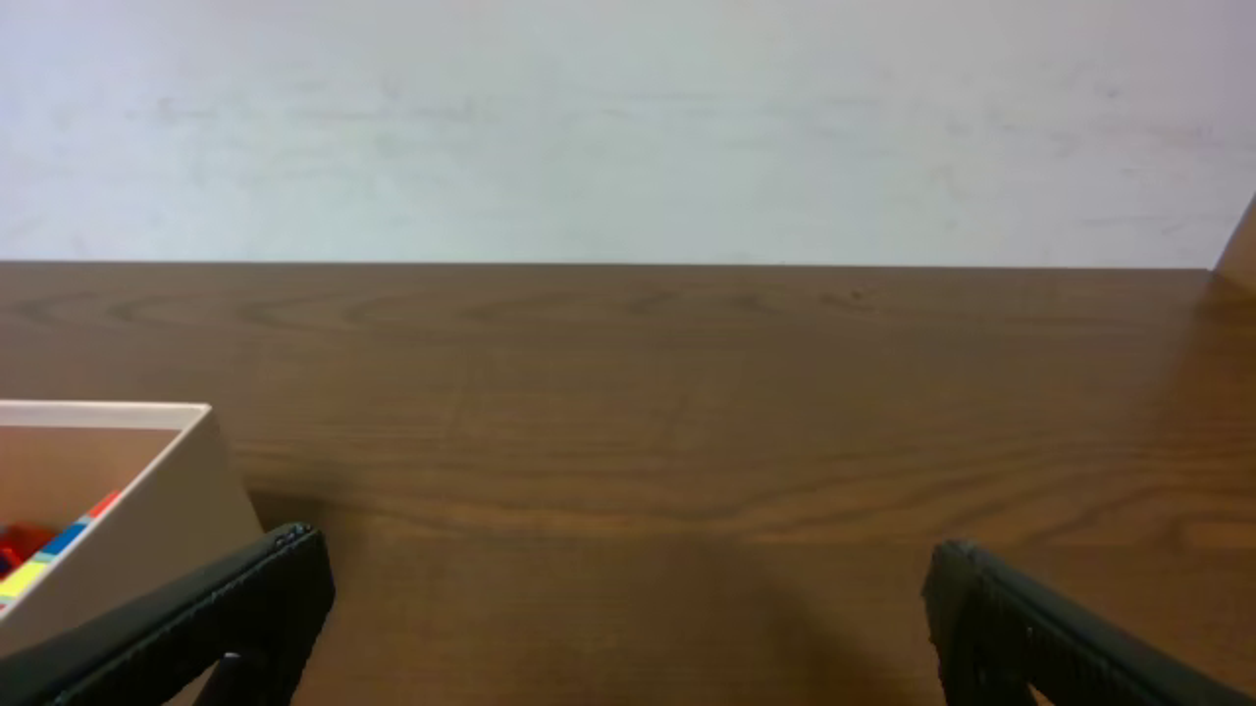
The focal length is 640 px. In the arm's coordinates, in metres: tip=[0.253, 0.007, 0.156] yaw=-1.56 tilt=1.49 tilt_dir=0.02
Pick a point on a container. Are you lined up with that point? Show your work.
Container: at (159, 514)
Where the gripper would land, going straight down: below the picture
Offset right in the picture ≈ -0.162 m
Offset up in the picture ≈ 0.093 m
Picture right, in the arm's axes = (cos(yaw), sin(yaw)) = (cos(-1.56), sin(-1.56)) = (0.011, -1.000)
Picture up, in the arm's axes = (-sin(yaw), cos(yaw)) = (1.000, 0.011)
Move = offset right * picture right + offset up * picture up = -0.162 * (0.011, -1.000) + 0.093 * (1.000, 0.011) = (0.091, 0.163) m
New position = tip + move = (0.253, 0.007) + (0.091, 0.163) = (0.344, 0.170) m
Length of the move = sqrt(0.091^2 + 0.163^2) = 0.187 m
Lined up (within 0.02 m)? 0.187 >= 0.02, so no
